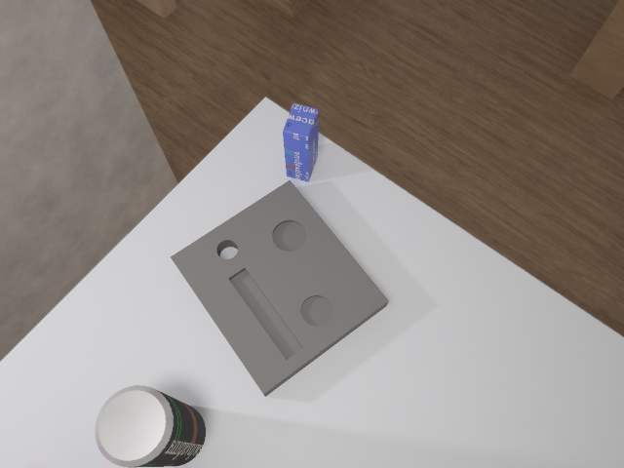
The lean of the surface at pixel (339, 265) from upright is 90 deg.
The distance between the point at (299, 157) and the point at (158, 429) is 0.290m.
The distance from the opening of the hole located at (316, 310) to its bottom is 0.004m.
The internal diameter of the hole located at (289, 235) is 0.034m.
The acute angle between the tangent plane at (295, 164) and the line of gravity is 0 deg.
